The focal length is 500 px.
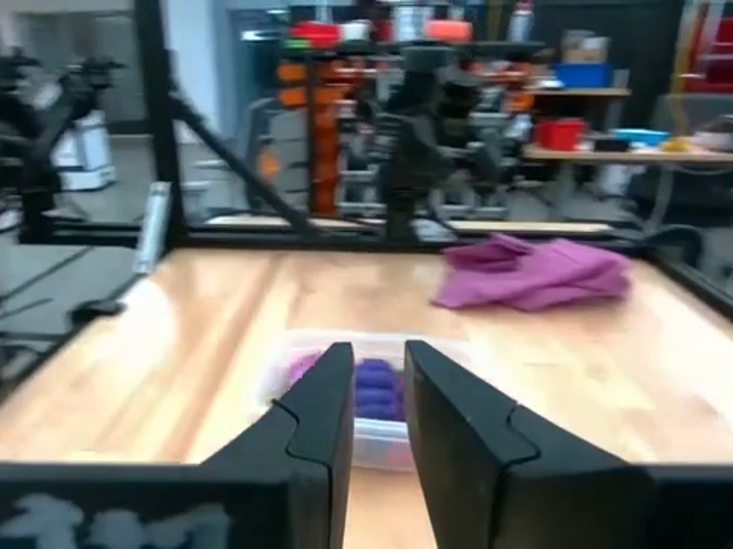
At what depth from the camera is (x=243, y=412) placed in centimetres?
40.7

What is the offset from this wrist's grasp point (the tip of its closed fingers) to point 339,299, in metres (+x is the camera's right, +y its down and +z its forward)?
(-0.037, 0.012, 0.508)

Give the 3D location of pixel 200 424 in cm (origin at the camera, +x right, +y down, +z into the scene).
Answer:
(-13.5, 12.2, 39.0)

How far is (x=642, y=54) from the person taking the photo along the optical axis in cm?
388.4

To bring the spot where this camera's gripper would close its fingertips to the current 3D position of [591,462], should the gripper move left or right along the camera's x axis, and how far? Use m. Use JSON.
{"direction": "right", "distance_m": 0.024}

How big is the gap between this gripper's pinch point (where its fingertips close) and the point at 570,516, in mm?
66

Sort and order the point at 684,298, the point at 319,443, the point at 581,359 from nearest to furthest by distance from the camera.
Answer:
1. the point at 319,443
2. the point at 581,359
3. the point at 684,298

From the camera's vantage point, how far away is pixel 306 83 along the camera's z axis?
2513 mm

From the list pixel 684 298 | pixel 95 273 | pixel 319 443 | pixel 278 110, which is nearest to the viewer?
pixel 319 443

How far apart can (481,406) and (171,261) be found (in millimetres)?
727

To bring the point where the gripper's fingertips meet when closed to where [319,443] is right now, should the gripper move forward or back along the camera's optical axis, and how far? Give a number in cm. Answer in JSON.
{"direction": "back", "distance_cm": 4.7}

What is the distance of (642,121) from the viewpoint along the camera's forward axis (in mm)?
4024

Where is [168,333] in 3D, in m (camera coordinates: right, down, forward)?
(-0.217, 0.064, 0.526)

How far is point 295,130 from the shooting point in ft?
8.731

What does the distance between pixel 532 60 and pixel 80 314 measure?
220.7cm

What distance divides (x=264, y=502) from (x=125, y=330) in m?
0.562

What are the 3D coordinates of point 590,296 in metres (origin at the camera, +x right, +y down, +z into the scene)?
(0.264, 0.026, 0.608)

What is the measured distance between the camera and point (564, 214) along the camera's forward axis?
9.320 feet

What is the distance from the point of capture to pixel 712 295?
62.7 centimetres

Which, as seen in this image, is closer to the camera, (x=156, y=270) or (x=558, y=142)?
(x=156, y=270)

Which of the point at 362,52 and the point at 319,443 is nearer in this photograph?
the point at 319,443

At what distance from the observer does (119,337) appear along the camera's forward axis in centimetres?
51.2

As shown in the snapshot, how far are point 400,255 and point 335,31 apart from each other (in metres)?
2.030

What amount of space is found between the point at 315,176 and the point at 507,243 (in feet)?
6.985

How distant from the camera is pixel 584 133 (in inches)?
94.42

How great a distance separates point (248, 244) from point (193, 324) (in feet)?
0.850

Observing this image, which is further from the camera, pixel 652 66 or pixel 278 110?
pixel 652 66
